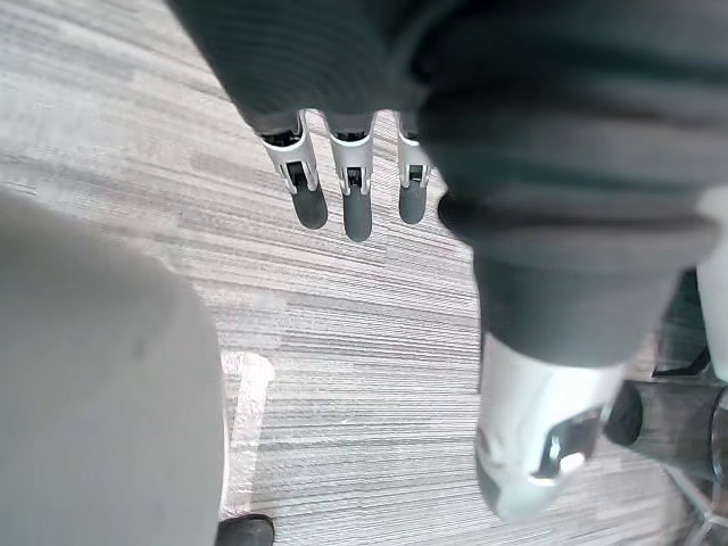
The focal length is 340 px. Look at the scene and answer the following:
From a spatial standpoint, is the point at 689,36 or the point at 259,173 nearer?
the point at 689,36

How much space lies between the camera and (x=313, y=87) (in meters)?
0.074

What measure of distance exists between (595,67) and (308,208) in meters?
0.143

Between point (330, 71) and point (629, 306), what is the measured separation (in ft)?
0.248

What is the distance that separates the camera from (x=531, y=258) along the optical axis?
0.065m

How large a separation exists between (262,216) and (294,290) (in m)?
0.123

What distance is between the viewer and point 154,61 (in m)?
0.481

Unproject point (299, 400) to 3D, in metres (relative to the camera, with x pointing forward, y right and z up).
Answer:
(0.533, -0.116, -0.184)

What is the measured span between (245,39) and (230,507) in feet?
1.884

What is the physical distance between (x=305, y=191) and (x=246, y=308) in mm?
379

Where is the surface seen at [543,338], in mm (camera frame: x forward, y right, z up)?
(76, 37, -12)

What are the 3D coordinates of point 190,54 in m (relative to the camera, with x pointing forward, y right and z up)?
(0.503, -0.269, 0.336)

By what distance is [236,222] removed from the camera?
1.661ft

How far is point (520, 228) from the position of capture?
64mm

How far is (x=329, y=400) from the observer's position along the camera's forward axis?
55.4 cm

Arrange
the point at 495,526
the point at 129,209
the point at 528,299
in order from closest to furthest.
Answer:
1. the point at 528,299
2. the point at 129,209
3. the point at 495,526

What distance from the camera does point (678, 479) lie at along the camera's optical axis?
3.117 ft

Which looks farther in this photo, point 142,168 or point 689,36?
point 142,168

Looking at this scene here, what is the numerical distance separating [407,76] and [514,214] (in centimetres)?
3.2

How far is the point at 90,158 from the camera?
0.439 meters

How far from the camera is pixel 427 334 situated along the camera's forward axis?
650mm

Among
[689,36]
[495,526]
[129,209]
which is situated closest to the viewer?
[689,36]
